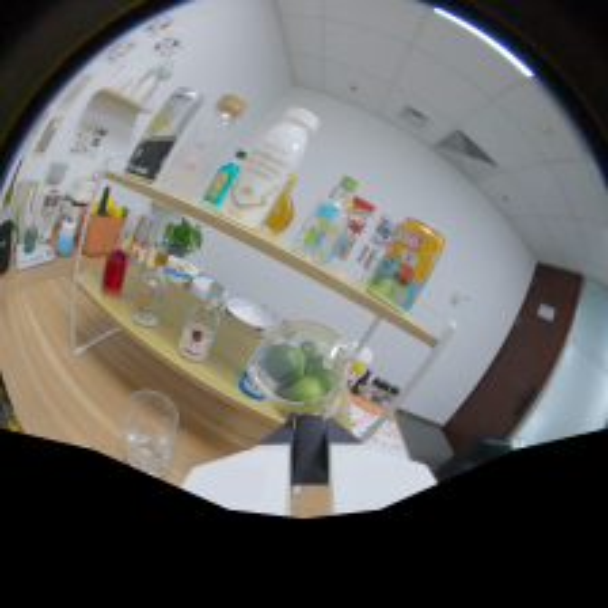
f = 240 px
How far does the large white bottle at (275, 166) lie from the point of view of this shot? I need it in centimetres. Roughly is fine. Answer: The depth is 20 centimetres.
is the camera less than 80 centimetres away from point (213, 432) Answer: Yes.
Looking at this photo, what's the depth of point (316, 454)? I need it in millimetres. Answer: It's about 100 millimetres away.
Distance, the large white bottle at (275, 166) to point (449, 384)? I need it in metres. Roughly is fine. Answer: 2.86 metres
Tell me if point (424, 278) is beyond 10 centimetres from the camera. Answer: Yes.
